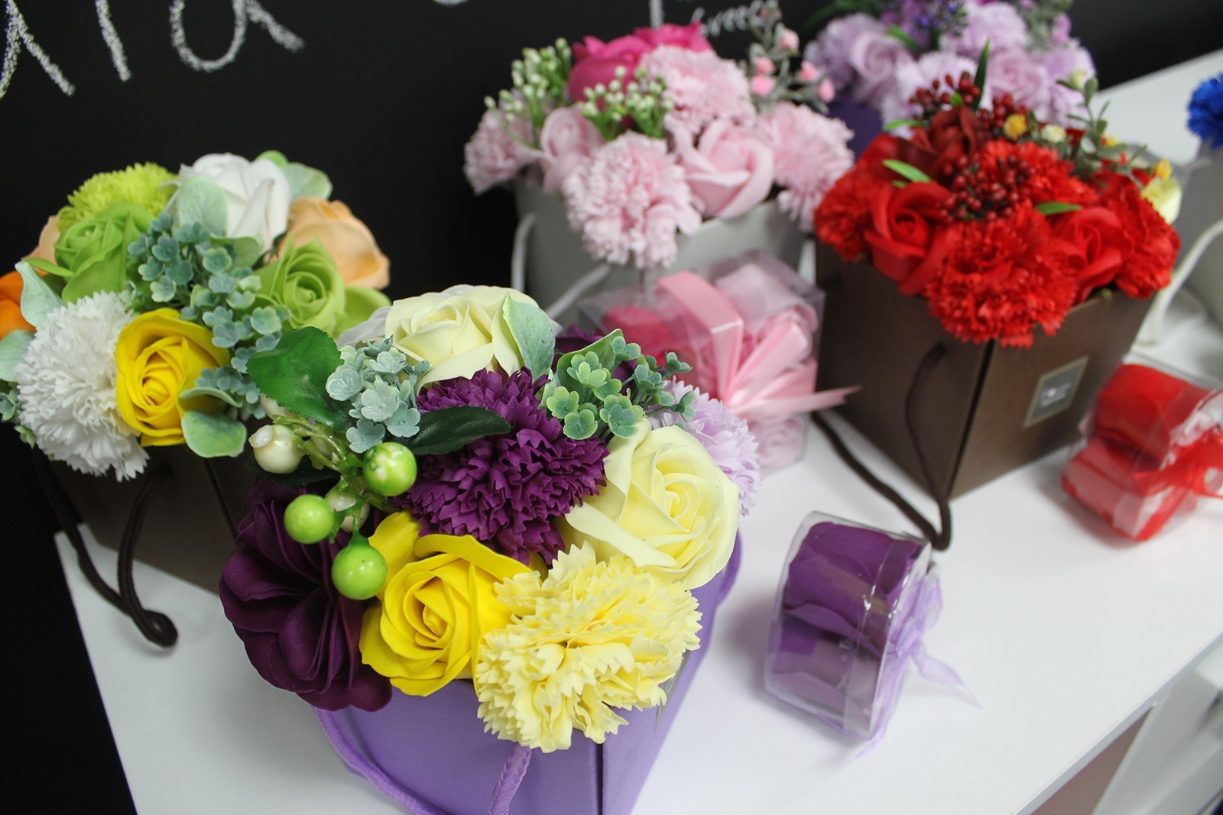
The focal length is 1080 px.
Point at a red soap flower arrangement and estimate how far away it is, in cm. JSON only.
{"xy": [1000, 214], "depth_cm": 54.6}
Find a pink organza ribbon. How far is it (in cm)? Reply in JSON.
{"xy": [752, 354], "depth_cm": 57.6}
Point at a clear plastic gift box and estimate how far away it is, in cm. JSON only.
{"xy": [850, 622], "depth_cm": 47.2}
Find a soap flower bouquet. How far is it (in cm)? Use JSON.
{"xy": [481, 517], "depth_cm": 37.5}
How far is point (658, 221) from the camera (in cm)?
58.1
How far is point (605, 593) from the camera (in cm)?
36.3
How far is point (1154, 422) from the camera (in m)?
0.56
